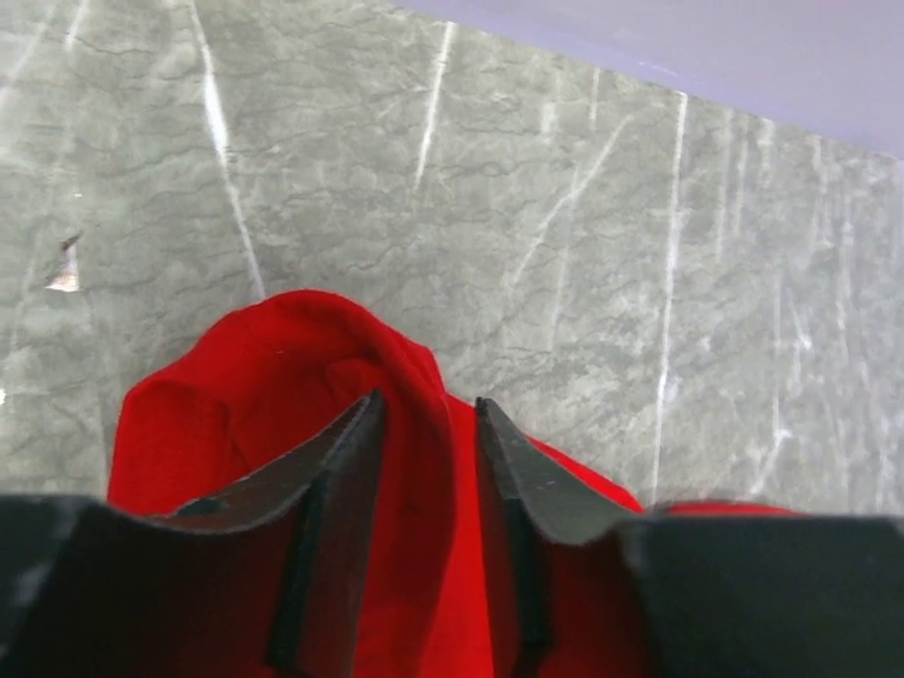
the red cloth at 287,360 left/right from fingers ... Left 4 centimeters
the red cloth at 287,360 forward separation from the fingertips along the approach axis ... 1 centimeter
